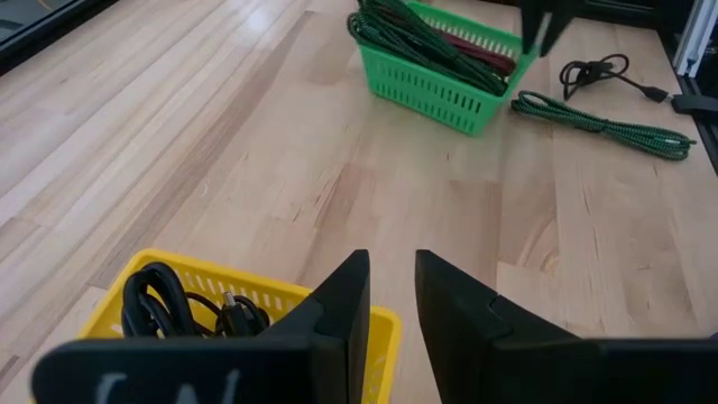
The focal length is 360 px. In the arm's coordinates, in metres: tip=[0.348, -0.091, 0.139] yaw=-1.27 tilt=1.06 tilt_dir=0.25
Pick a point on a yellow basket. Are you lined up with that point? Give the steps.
Yellow basket: at (381, 327)
Where the gripper would land if lowered straight down: (360, 392)
Gap right in the image ~ 0.007 m
Gap up in the image ~ 0.019 m
Image right, in the arm's axes = (cos(yaw), sin(yaw)) = (cos(-1.27), sin(-1.27)) = (0.296, -0.955)
Image up, in the arm's axes = (-sin(yaw), cos(yaw)) = (0.955, 0.296)
Move = gap right * image right + gap up * image up = 0.007 * (0.296, -0.955) + 0.019 * (0.955, 0.296) = (0.020, -0.001) m
Goal = tip + move = (0.348, -0.091) + (0.020, -0.001) = (0.368, -0.092) m
Distance to move = sqrt(0.020**2 + (-0.001)**2) = 0.02002 m
Lined up (within 0.02 m)? 0.02002 >= 0.02, so no
